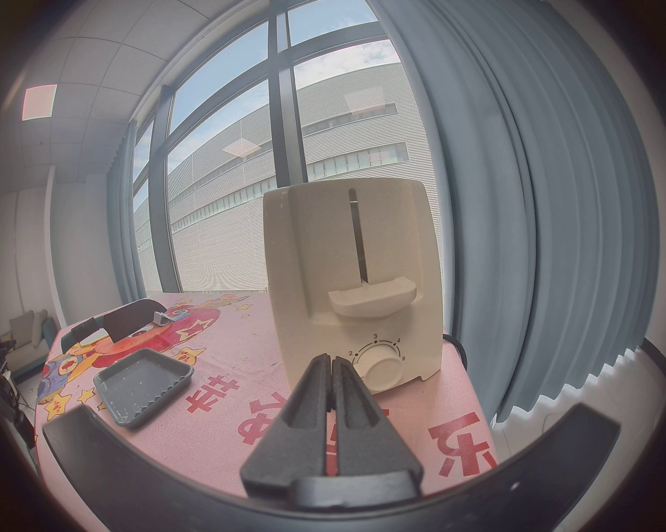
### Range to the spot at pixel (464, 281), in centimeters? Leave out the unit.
46.3

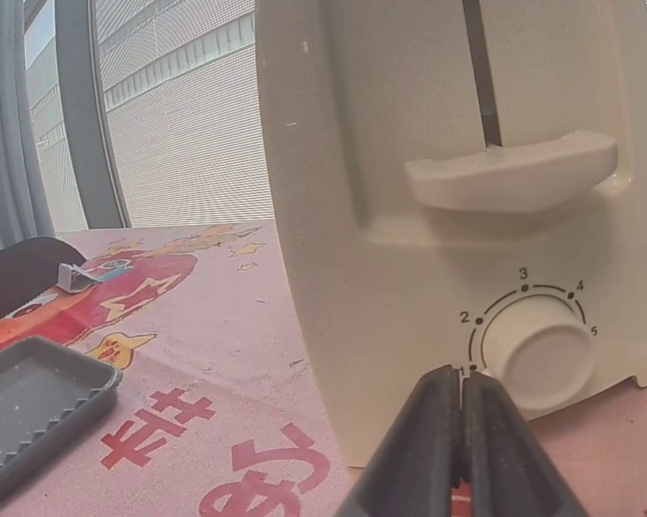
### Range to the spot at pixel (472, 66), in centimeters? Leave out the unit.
8.0

